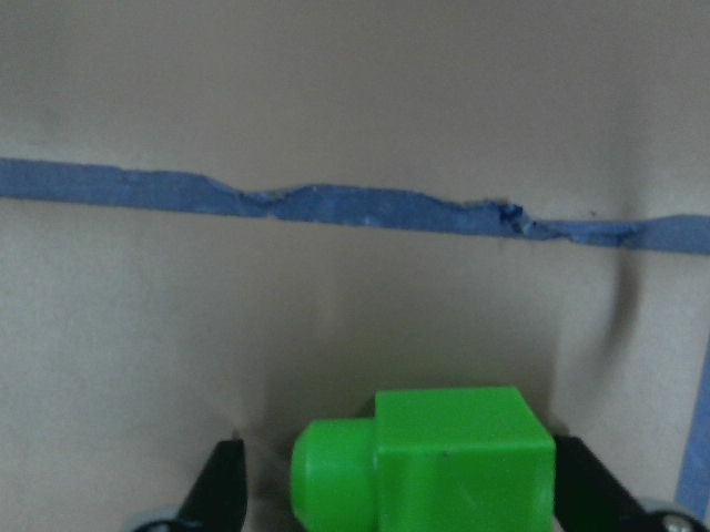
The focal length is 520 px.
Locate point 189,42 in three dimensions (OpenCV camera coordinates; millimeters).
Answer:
(-41, -54, 125)

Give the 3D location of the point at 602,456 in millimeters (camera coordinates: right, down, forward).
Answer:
(68, 53, 142)

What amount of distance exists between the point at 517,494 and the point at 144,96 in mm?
126

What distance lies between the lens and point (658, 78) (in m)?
0.125

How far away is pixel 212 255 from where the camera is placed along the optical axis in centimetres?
13.4

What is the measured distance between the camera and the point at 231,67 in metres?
0.126

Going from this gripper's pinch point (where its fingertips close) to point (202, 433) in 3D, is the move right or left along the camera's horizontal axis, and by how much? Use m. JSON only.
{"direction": "left", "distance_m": 0.055}

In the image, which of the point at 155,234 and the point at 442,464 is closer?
the point at 442,464

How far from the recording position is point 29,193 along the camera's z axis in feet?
0.432

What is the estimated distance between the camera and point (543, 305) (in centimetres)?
13.5

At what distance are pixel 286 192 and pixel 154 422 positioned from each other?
7.4 centimetres

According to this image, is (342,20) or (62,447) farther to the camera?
(62,447)

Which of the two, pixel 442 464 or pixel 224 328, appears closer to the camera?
pixel 442 464

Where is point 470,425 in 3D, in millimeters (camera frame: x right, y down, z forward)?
(26, 36, 117)

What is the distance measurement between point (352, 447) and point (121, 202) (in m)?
0.084

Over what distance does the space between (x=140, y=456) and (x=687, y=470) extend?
0.500 ft

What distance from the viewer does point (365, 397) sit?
14.0cm

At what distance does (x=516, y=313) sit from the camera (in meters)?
0.135

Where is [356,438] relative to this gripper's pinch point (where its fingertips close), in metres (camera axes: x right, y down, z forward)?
(-0.012, -0.018, -0.041)

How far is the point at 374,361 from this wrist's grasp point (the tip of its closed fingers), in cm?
3.9

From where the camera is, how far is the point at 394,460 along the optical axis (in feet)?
0.357

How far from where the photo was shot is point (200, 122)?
5.06 inches

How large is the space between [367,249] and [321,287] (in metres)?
0.016
